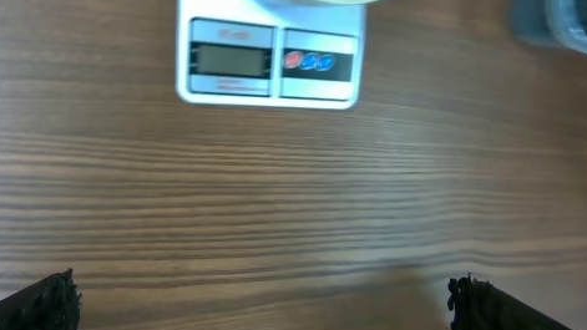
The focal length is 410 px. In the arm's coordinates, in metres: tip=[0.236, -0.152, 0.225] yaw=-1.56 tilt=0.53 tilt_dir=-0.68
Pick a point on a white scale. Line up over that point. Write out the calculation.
White scale: at (269, 49)
Where the gripper would land: (168, 180)
Offset right in the image ≈ 0.076 m
Offset up in the image ≈ 0.104 m
Image right, in the arm's axes = (cos(yaw), sin(yaw)) = (cos(-1.56), sin(-1.56)) = (0.011, -1.000)
Image up, in the arm's axes = (-sin(yaw), cos(yaw)) = (1.000, 0.011)
Move = offset right × image right + offset up × image up = 0.076 × (0.011, -1.000) + 0.104 × (1.000, 0.011) = (0.105, -0.075) m
New position = tip + move = (0.236, -0.152) + (0.105, -0.075) = (0.341, -0.227) m
Distance to move = √(0.105² + (-0.075)²) = 0.129 m
Lined up before the move (within 0.02 m)? 0.129 ≥ 0.02, so no
